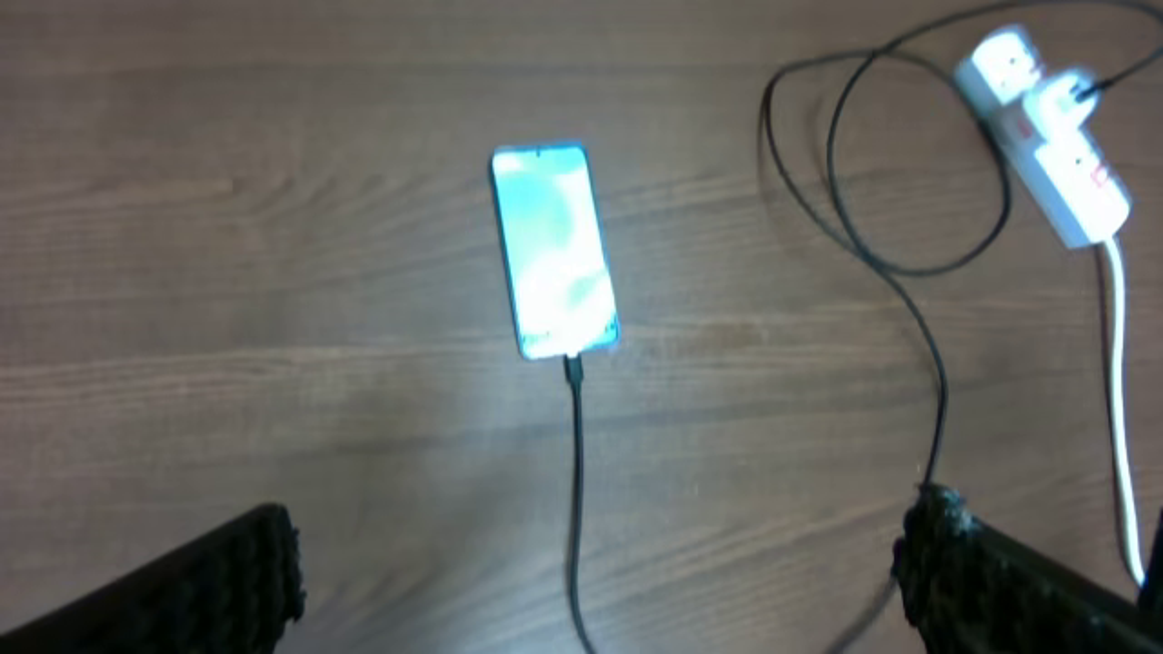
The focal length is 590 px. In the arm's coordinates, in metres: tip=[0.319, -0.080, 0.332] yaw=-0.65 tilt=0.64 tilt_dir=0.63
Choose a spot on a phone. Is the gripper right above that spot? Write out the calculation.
Phone: pixel (547, 211)
Spot straight below the gripper: (481, 446)
Error right in the picture: about 0.042 m
Error up in the picture: about 0.175 m
Picture right, in the arm's axes = (cos(yaw), sin(yaw)) = (cos(-0.65), sin(-0.65)) = (0.796, -0.605)
Picture up, in the arm's axes = (-sin(yaw), cos(yaw)) = (0.605, 0.796)
Move = error right * picture right + error up * picture up = 0.042 * (0.796, -0.605) + 0.175 * (0.605, 0.796) = (0.139, 0.114) m
Target = tip + move = (0.319, -0.080) + (0.139, 0.114) = (0.458, 0.034) m
Length of the move = sqrt(0.139^2 + 0.114^2) = 0.180 m
Lined up (within 0.02 m)? 0.180 >= 0.02, so no
